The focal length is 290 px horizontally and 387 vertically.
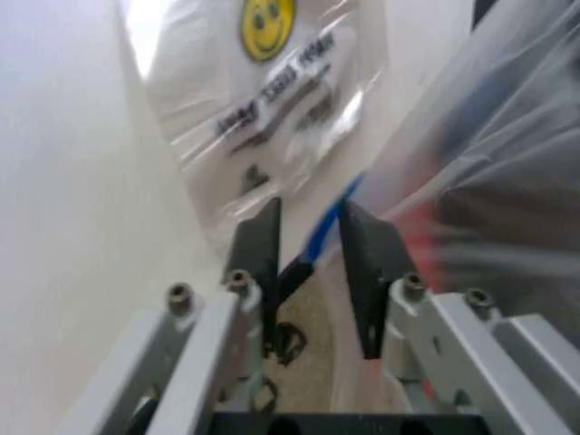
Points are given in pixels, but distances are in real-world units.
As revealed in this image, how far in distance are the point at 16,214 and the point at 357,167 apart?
50.5cm

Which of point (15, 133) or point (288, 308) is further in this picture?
point (288, 308)

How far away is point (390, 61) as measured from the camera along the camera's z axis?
0.536m

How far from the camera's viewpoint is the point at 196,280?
0.449m

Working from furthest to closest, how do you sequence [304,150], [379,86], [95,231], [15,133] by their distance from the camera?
1. [379,86]
2. [304,150]
3. [95,231]
4. [15,133]

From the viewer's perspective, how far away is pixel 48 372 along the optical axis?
366 mm

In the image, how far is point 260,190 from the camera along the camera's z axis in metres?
0.396

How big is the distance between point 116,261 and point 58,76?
0.552 feet

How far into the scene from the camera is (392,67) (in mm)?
546

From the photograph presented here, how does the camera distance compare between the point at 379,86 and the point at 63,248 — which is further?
the point at 379,86

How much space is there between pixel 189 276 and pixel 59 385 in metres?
0.189

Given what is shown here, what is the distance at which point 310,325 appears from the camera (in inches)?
21.37

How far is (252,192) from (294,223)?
156 mm

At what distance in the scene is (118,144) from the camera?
1.072ft

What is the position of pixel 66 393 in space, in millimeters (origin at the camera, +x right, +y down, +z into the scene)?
(-297, 172, 389)

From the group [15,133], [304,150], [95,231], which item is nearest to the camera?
[15,133]

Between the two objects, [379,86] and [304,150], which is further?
[379,86]

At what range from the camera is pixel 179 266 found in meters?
0.424

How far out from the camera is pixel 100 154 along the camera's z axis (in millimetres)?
320

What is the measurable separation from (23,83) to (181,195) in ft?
0.567

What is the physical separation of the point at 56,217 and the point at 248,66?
0.243 m

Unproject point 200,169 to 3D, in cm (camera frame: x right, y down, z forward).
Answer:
(-10.2, -4.4, 33.8)

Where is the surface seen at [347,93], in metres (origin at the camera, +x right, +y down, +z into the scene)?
(0.095, -0.156, 0.483)
